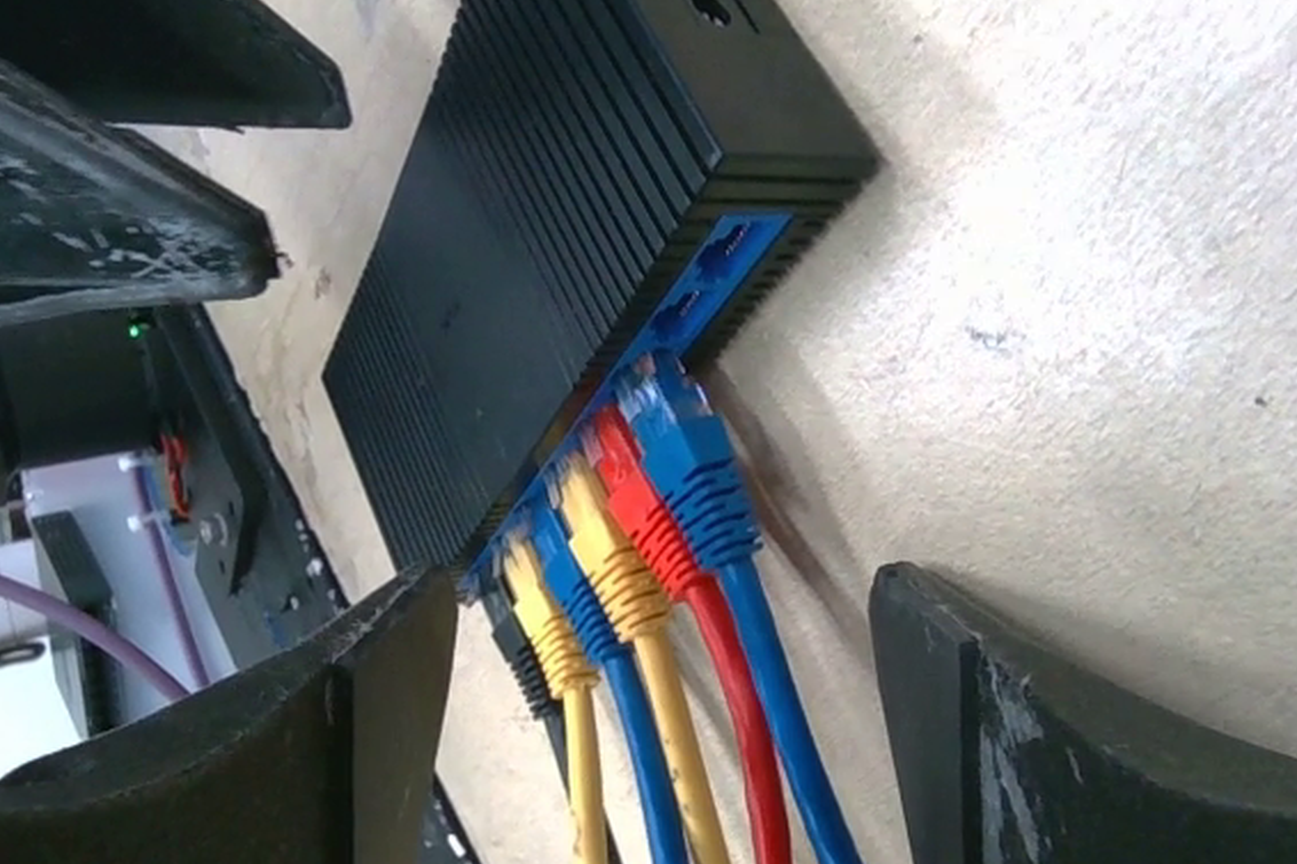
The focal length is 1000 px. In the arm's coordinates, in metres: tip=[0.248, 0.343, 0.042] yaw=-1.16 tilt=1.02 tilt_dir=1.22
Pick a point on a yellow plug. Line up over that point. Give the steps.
Yellow plug: at (544, 622)
Where the gripper would land: (738, 629)
Gap right in the picture ~ -0.048 m
Gap up in the picture ~ -0.011 m
Picture right, in the arm's axes = (cos(yaw), sin(yaw)) = (cos(-1.16), sin(-1.16)) = (0.399, -0.917)
Picture up, in the arm's axes = (-sin(yaw), cos(yaw)) = (0.917, 0.399)
Move = gap right * picture right + gap up * picture up = -0.048 * (0.399, -0.917) + (-0.011) * (0.917, 0.399) = (-0.029, 0.040) m
Goal = tip + move = (0.248, 0.343) + (-0.029, 0.040) = (0.219, 0.383) m
Distance to move = sqrt((-0.029)**2 + 0.040**2) = 0.049 m
Lined up before moving (within 0.02 m)? 0.049 >= 0.02, so no
